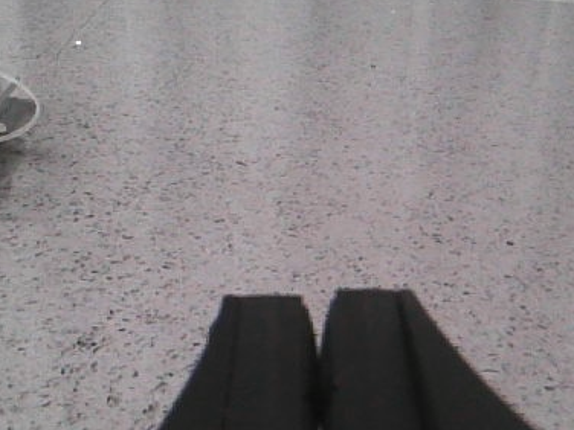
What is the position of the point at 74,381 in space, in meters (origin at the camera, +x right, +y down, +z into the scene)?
(-0.063, 0.049, 0.231)

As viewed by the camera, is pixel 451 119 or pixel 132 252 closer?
pixel 132 252

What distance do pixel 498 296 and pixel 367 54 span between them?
270mm

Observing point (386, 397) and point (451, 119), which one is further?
point (451, 119)

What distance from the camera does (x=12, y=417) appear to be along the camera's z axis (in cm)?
21.9

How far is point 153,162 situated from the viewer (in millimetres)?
352

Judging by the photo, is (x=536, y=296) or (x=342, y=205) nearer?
(x=536, y=296)

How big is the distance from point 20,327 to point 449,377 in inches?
7.65

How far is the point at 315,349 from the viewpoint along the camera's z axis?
101mm

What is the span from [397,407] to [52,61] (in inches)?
16.36

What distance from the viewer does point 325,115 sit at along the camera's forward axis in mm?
412

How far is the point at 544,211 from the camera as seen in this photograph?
1.097ft

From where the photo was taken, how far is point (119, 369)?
23.6 centimetres

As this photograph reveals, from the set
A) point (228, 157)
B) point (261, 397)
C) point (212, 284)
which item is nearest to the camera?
point (261, 397)

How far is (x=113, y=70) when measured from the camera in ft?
1.47

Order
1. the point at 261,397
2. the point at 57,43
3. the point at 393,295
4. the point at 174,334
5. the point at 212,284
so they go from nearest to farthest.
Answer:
the point at 261,397 < the point at 393,295 < the point at 174,334 < the point at 212,284 < the point at 57,43

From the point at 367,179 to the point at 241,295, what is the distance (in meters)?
0.11

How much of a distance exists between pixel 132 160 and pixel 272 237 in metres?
0.09

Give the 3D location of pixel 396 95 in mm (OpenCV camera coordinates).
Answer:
(65, -71, 444)

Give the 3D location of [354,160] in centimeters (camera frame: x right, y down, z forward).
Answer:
(3.3, -2.6, 36.6)

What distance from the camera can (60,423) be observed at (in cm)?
21.7

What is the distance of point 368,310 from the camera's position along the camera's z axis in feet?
0.35

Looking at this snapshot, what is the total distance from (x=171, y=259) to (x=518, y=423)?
217 mm
